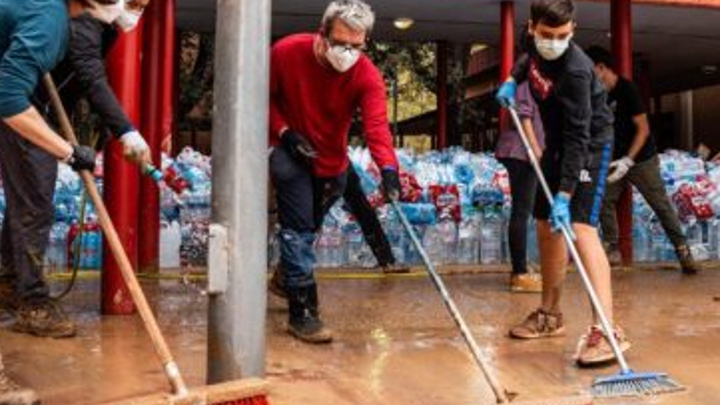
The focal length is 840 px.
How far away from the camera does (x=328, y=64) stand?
4.25 metres

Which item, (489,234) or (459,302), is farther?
(489,234)

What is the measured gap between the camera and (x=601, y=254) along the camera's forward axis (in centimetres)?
401

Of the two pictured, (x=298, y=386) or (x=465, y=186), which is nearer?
(x=298, y=386)

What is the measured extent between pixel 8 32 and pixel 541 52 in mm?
2348

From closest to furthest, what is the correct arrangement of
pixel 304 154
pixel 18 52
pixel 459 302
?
pixel 18 52
pixel 304 154
pixel 459 302

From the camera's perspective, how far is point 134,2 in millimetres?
3366

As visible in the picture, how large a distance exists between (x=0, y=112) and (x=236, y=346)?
3.69ft

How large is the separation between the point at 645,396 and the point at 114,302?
10.3 feet

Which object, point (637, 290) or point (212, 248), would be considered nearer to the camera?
point (212, 248)

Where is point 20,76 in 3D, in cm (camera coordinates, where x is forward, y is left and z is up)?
(293, 114, 43)

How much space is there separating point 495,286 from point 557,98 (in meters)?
2.73

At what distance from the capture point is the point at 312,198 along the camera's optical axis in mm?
4488

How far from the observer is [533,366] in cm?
381

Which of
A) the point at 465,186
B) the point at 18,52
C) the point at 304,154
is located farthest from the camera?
the point at 465,186

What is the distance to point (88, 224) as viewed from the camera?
6984 mm

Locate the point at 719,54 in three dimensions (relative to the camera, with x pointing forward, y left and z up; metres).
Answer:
(15.22, -6.68, 2.75)

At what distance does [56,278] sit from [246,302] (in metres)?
4.11

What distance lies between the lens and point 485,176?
8.11m

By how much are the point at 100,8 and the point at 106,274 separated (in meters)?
2.22

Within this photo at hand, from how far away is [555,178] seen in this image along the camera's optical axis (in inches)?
169

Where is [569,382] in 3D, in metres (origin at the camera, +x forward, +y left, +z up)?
(3.53, -0.89, -0.76)

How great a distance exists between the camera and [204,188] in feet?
25.0
